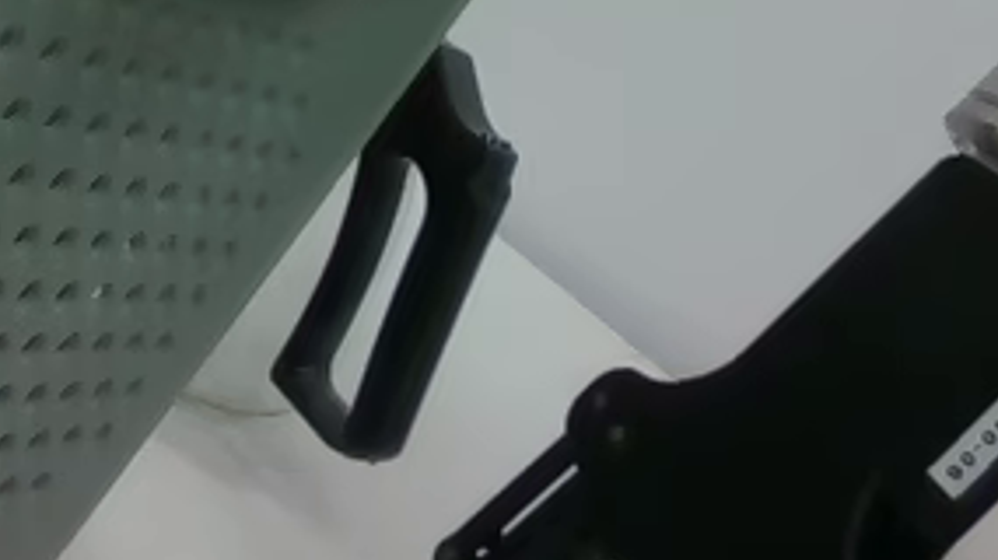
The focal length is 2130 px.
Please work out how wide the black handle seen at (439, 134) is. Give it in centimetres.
3.8 cm.
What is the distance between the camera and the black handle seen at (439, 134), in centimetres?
54.5 cm.
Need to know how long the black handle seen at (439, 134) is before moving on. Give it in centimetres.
10.1 cm.
